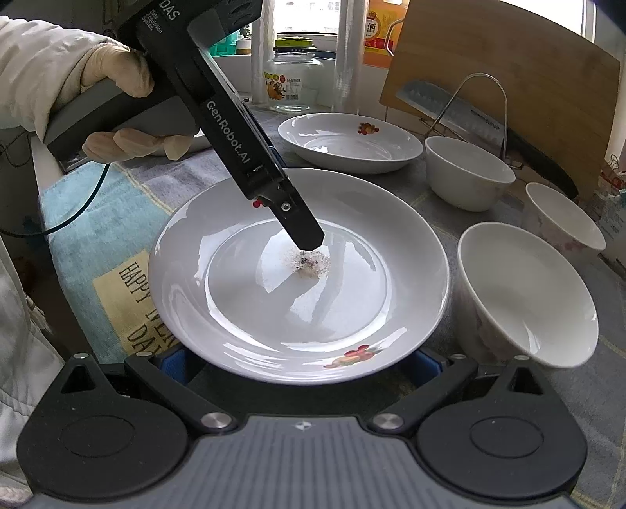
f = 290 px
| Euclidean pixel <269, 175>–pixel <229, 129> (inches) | 1.1 |
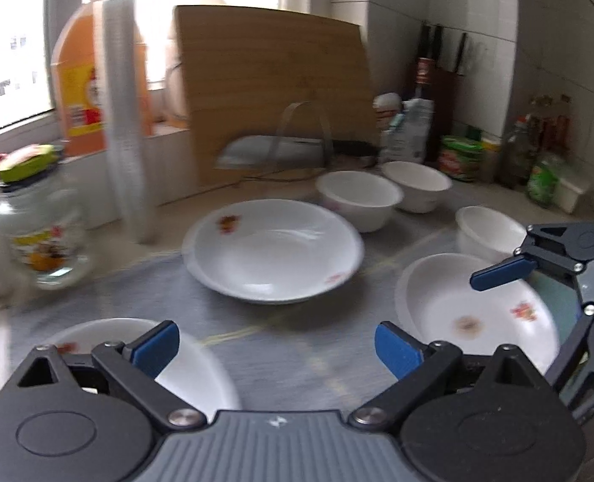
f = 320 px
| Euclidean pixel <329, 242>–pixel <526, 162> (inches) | 24.5 |
